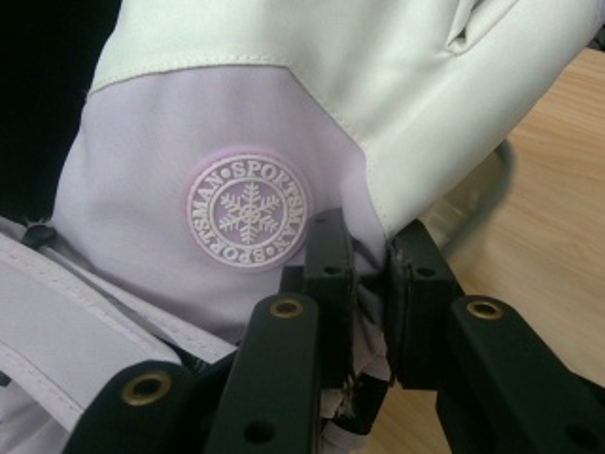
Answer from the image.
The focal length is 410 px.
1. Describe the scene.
A black gripper is at the edge of a white and lilac item bearing a round Sportsman emblem. A light wood-grain surface shows on the right, and the upper left corner is very dark.
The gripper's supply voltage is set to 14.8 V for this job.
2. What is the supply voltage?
The supply voltage is set to 14.8 V.
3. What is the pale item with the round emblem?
It is a padded-looking winter sports glove.
4. i need the depth for the round snowflake badge at pixel (246, 209)
Measure in m.
roughly 0.087 m
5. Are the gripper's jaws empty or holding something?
The jaws are closed around part of the fabric item.
